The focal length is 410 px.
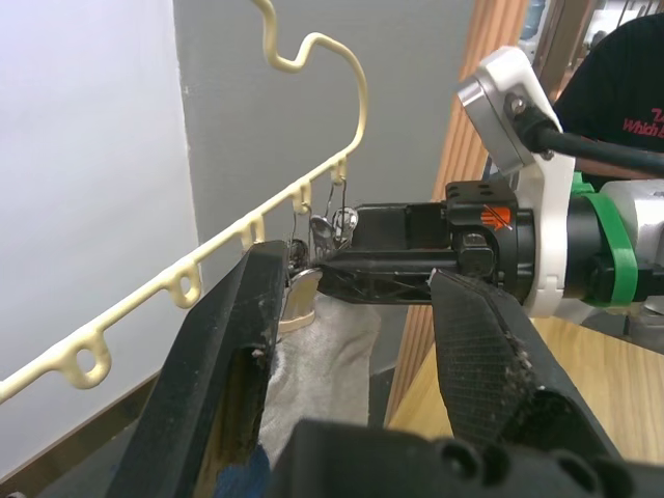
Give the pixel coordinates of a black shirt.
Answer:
[613, 93]

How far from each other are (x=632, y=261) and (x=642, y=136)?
2.779 feet

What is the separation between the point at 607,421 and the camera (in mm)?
373

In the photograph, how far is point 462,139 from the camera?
411 millimetres

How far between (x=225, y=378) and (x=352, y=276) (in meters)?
0.089

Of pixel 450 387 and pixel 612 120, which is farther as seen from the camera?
pixel 612 120

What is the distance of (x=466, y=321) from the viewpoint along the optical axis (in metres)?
0.084

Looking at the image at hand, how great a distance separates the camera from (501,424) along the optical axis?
6.6 cm

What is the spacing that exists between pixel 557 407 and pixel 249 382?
0.048 m

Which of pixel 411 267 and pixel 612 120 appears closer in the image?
pixel 411 267

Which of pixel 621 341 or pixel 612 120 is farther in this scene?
pixel 612 120

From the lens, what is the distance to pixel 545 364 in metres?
0.066

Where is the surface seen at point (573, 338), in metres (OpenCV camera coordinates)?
(0.277, 0.103, 0.468)

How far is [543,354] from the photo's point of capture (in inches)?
2.68

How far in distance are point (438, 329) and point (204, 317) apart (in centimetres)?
5.6

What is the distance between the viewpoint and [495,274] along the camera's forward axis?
150 millimetres

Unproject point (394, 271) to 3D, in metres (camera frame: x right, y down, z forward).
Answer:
(0.022, 0.008, 0.147)

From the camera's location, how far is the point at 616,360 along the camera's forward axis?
43.1cm
